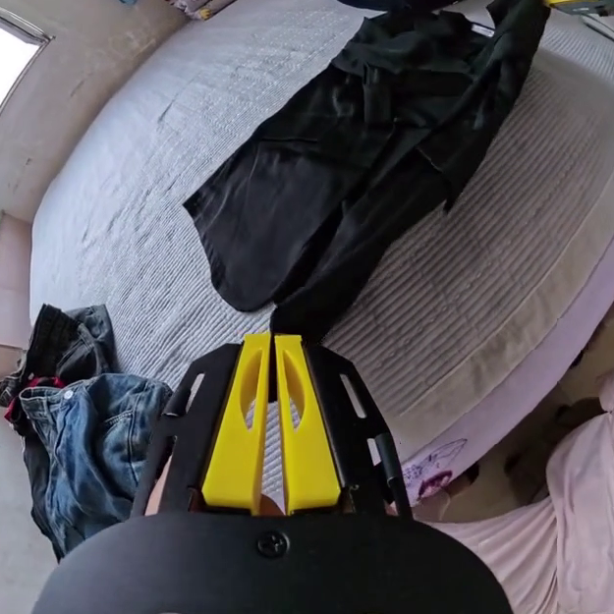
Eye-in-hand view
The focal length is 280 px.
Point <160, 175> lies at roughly 62.8 centimetres from the camera.
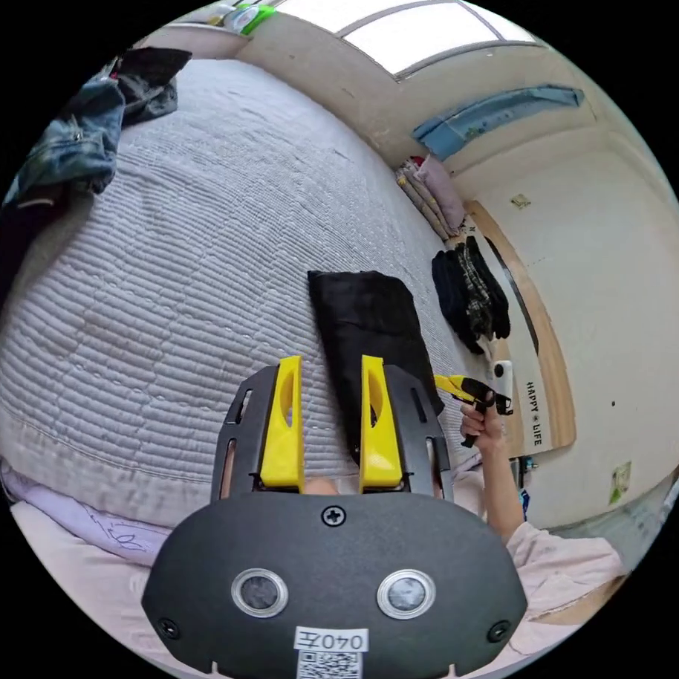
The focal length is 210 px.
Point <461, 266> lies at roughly 85.7 centimetres from the camera.
